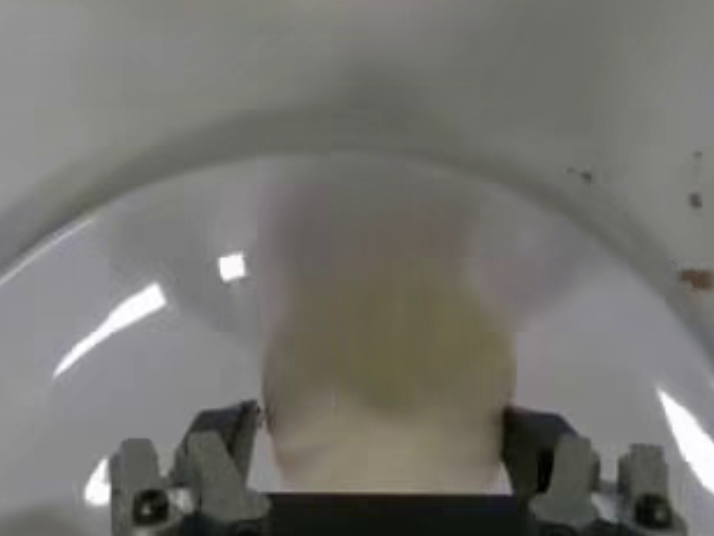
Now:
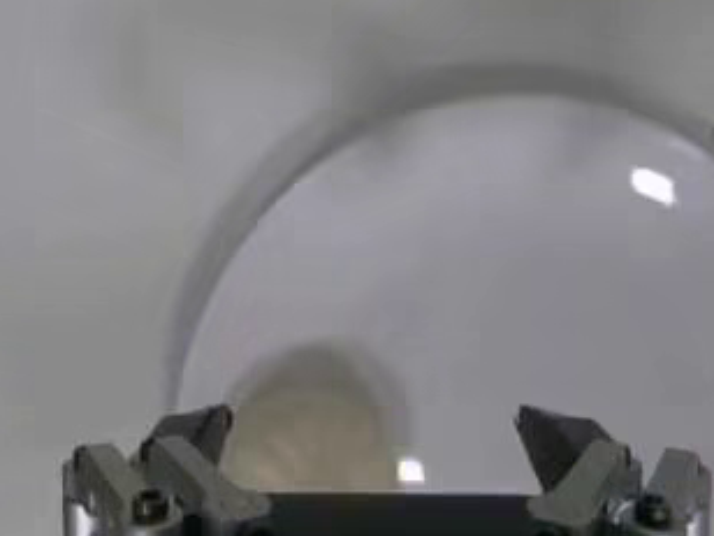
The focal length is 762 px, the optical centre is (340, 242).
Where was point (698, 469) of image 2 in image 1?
moved
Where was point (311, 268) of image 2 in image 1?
[17, 411]
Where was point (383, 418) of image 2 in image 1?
out of view
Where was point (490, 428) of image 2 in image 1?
out of view
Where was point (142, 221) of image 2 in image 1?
out of view
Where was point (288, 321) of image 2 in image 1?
out of view
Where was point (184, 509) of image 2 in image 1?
on the gripper
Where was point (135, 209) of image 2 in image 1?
out of view
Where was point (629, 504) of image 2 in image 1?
on the gripper
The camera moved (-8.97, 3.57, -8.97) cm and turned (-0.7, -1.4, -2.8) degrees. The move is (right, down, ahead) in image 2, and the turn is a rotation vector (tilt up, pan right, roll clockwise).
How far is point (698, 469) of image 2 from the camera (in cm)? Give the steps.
Same point in image 1: it moved, so can't triangulate
Depth ≈ 17.3 cm
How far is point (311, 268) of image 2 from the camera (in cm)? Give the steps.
Same point in image 1: (17, 411)
Lens distortion: small
Without the rotation = (17, 411) rotated by (0.7, 1.4, 2.8) degrees = (32, 384)
Shift in x = 32 − 311 = -279 px
Pixels from centre = 32 − 340 = -308 px
Depth = (focal length × move right − pixels from centre × move ahead) / shift = (762 × (-8.97) − (-308) × (-8.97)) / (-279) = (-6835.14 − 2762.76) / (-279) = -9597.9 / (-279) = 34.4 cm
